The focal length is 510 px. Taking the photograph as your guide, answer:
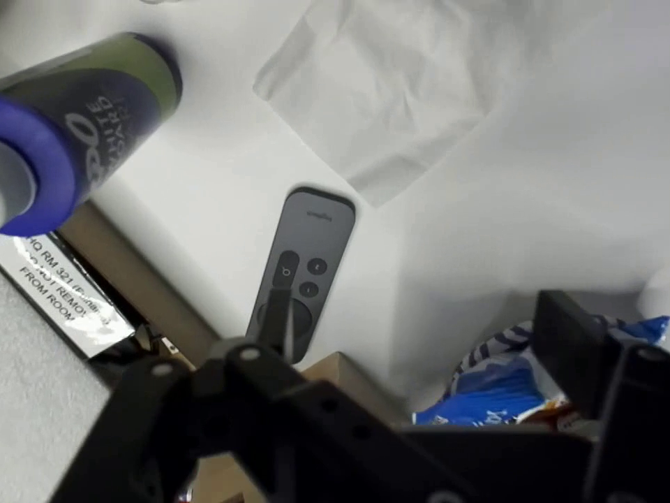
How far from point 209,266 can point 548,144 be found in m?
0.230

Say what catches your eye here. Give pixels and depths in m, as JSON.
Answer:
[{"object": "worktop", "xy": [549, 195], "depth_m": 0.326}, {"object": "blue bag", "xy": [490, 391], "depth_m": 0.294}]

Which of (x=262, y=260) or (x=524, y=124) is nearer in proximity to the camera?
(x=524, y=124)

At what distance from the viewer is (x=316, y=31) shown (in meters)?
0.273

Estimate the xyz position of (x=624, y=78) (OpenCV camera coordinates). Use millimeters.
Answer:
(159, -95, 288)

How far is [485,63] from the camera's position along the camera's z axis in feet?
0.922

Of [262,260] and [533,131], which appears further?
[262,260]

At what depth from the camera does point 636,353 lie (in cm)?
12.1

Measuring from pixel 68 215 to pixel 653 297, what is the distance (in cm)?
37.0

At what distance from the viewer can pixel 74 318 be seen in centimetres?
32.1

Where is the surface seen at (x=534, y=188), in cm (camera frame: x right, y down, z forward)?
(12.3, -3.9, 32.3)

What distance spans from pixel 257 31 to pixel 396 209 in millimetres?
135

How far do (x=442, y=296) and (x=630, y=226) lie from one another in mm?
127

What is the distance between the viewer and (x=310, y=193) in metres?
0.318

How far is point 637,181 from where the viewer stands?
1.052ft

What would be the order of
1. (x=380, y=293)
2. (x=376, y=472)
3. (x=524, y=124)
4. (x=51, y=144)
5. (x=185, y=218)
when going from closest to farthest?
(x=376, y=472) → (x=51, y=144) → (x=524, y=124) → (x=185, y=218) → (x=380, y=293)

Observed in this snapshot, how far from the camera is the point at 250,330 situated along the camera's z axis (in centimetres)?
37.5

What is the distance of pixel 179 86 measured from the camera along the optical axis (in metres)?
0.285
